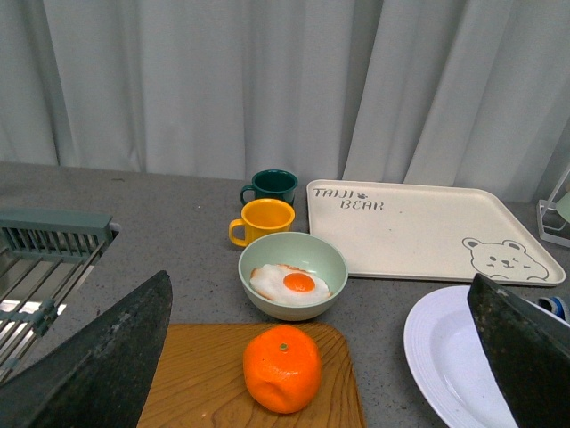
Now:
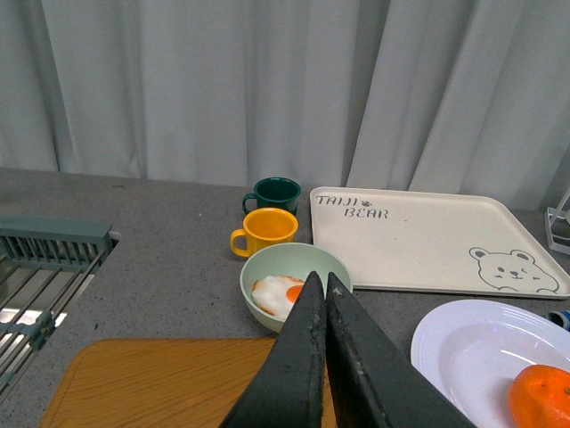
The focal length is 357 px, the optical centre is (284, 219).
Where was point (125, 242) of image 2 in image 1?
[125, 232]
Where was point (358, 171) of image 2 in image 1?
[354, 164]
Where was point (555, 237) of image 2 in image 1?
[546, 228]
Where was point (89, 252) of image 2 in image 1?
[90, 243]
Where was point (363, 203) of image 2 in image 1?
[359, 196]
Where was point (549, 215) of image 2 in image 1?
[540, 207]
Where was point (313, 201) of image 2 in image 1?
[310, 193]
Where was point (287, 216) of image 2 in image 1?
[284, 206]
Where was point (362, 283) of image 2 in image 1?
[358, 272]
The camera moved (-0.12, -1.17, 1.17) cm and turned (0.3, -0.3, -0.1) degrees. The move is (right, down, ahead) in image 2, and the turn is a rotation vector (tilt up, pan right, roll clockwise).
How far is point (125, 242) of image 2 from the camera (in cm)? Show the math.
Match in image 1: (125, 232)
Lens distortion: small
Corrected for the turn = (125, 232) rotated by (-0.3, 0.3, 0.1) degrees = (127, 234)
Parallax in y = 234 - 242 = -8 px, too small to triangulate
Depth by eye ≈ 55.3 cm
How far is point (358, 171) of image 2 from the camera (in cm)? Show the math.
Match in image 1: (354, 164)
Lens distortion: small
Corrected for the turn = (354, 164) rotated by (-0.3, 0.3, 0.1) degrees = (356, 166)
Parallax in y = 166 - 171 = -5 px, too small to triangulate
Depth by eye ≈ 68.1 cm
